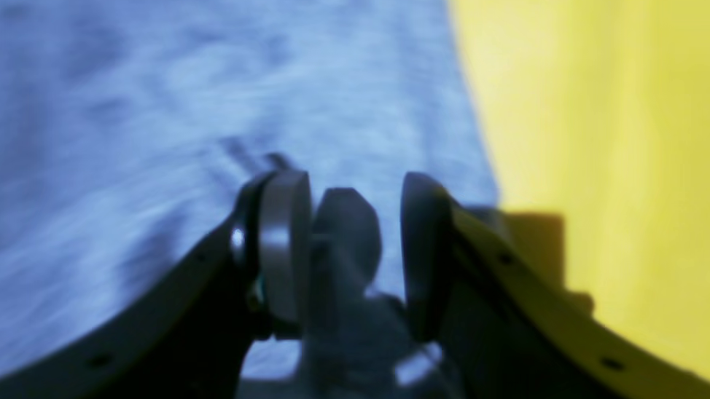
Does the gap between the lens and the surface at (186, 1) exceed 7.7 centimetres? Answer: Yes.
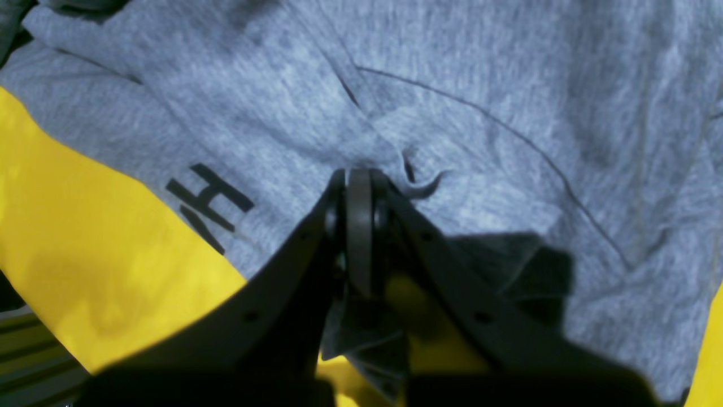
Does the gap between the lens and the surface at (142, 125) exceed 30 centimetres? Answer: No.
